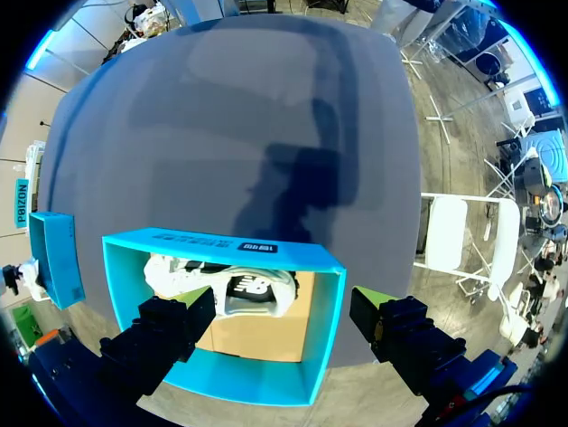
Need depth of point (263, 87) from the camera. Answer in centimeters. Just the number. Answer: 33.8
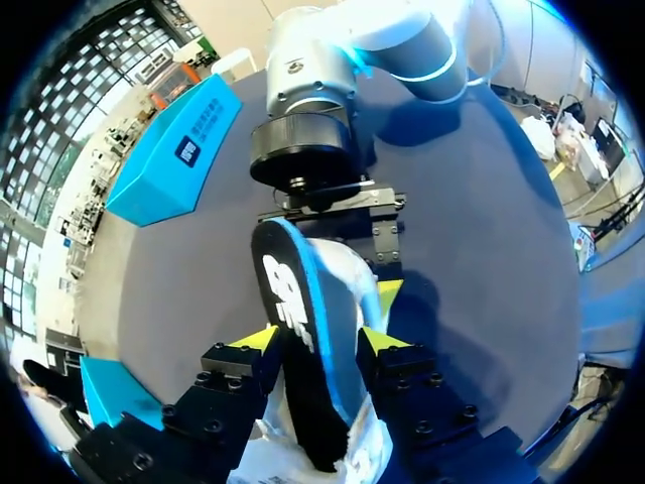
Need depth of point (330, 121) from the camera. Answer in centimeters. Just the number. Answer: 10.9
